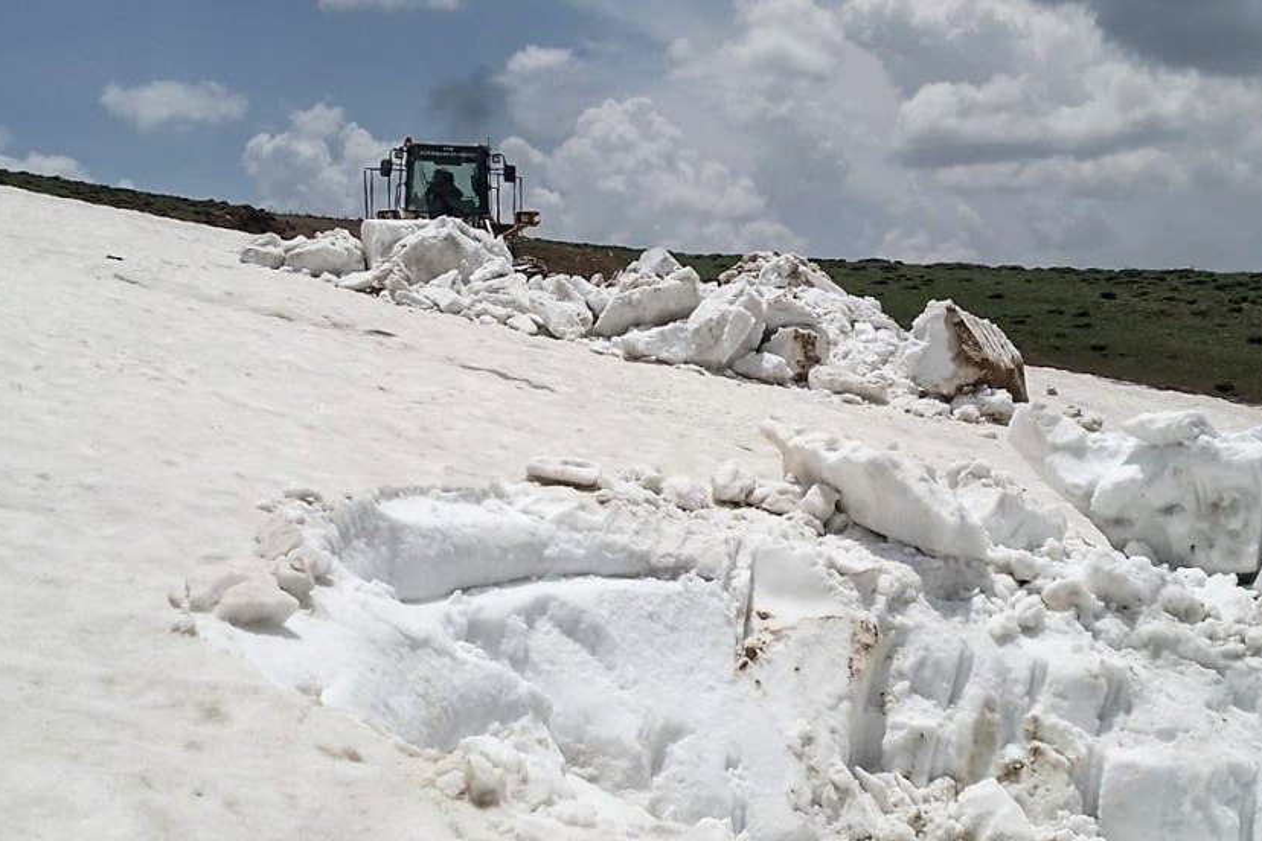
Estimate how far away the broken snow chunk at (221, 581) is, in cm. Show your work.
Opposite edges: (186, 608), (250, 563)
Real size ≈ 27.2 cm
Apparent size = √((250 - 186)² + (608 - 563)²) = 78 px
Focal length ≈ 1290 px
Depth = focal length × real size / apparent size = 1290 × 27.2 / 78 = 449.8 cm
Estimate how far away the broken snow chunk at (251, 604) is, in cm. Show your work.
Opposite edges: (214, 605), (300, 605)
Real size ≈ 29.5 cm
Apparent size = 300 - 214 = 86 px
Depth = focal length × real size / apparent size = 1290 × 29.5 / 86 = 442.5 cm
